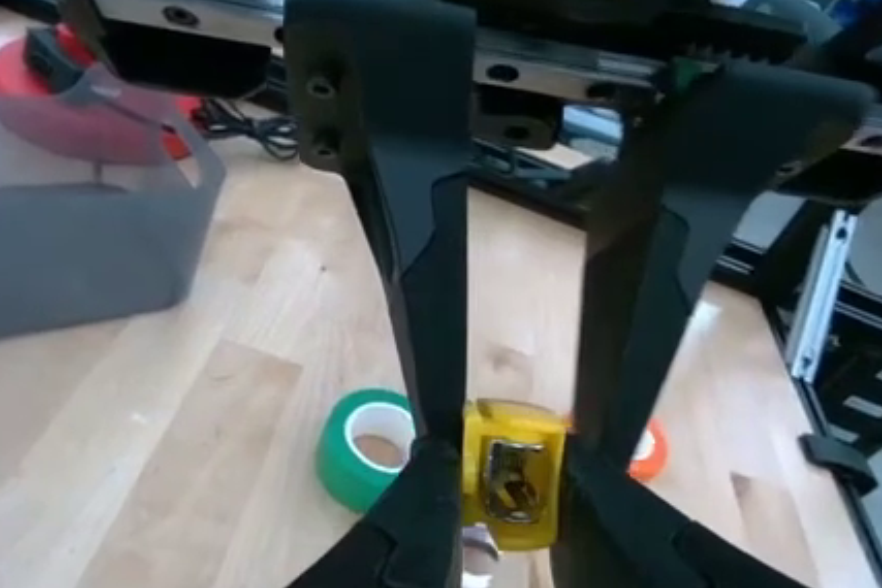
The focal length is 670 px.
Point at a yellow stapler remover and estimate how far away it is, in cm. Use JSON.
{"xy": [515, 471], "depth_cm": 9.9}
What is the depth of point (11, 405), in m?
0.30
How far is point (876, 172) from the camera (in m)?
0.16
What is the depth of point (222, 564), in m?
0.28
